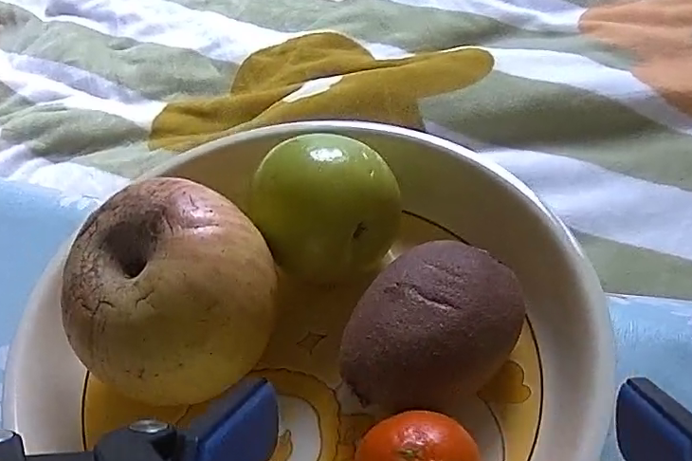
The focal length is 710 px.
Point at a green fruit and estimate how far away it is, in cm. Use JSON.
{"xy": [327, 207], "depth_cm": 23.4}
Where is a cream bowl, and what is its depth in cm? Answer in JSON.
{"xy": [586, 295], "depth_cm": 22.3}
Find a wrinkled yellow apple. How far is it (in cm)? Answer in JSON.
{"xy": [169, 290], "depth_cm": 18.9}
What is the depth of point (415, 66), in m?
0.625
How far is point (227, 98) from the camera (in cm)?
65.7
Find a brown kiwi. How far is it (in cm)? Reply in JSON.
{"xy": [431, 325], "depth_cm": 21.1}
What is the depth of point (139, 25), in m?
0.742
